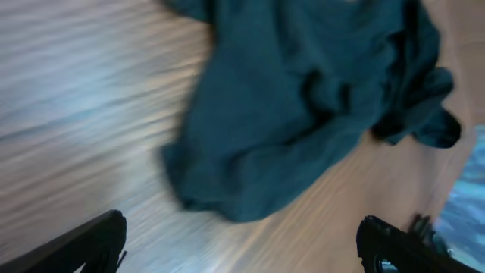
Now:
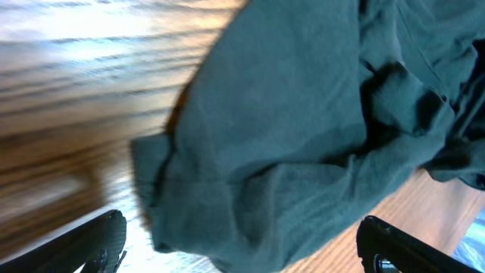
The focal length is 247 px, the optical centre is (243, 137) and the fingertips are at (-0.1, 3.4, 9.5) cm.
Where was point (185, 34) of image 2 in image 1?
[174, 83]
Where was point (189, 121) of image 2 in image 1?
[189, 133]
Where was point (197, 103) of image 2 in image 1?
[191, 122]
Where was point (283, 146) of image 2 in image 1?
[252, 139]
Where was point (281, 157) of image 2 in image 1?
[251, 145]
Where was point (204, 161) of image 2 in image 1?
[199, 156]
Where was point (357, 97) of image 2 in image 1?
[297, 97]
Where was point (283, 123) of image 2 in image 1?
[248, 124]
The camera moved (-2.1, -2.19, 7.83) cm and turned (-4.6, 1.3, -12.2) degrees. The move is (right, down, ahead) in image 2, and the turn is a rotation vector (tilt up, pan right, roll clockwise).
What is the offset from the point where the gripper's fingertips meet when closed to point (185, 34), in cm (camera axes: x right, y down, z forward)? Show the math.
In image 1: (174, 83)
Lens distortion: small, but there's too little parallax to triangulate reliably
Estimated depth ≈ 11.6 cm
Right of the camera = (x - centre x) · depth / focal length = (185 - 243) · 11.6 / 247 = -2.7 cm
Down from the camera = (y - centre y) · depth / focal length = (34 - 137) · 11.6 / 247 = -4.8 cm
Offset = (right, down, depth) - fingertips = (-2.7, -4.8, 11.6) - (-0.1, 3.4, 9.5) = (-2.6, -8.2, 2.1) cm
Between the fingers? no
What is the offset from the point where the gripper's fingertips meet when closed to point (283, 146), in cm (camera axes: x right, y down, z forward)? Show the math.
In image 1: (252, 139)
Lens distortion: small
Without the rotation = (252, 139) rotated by (4.6, -1.3, 12.2) degrees = (248, 121)
Shift in x = 248 - 283 = -35 px
Pixels from centre = 248 - 243 = 5 px
Depth = (focal length · move right - pixels from centre · move ahead) / shift = (247 · (-2.1) - 5 · 7.83) / (-35) = (-518.7 - 39.15) / (-35) = -557.85 / (-35) = 15.9 cm
Right of the camera = (x - centre x) · depth / focal length = (283 - 243) · 15.9 / 247 = 2.6 cm
Down from the camera = (y - centre y) · depth / focal length = (146 - 137) · 15.9 / 247 = 0.6 cm
Offset = (right, down, depth) - fingertips = (2.6, 0.6, 15.9) - (-0.1, 3.4, 9.5) = (2.7, -2.8, 6.4) cm
Between the fingers? no
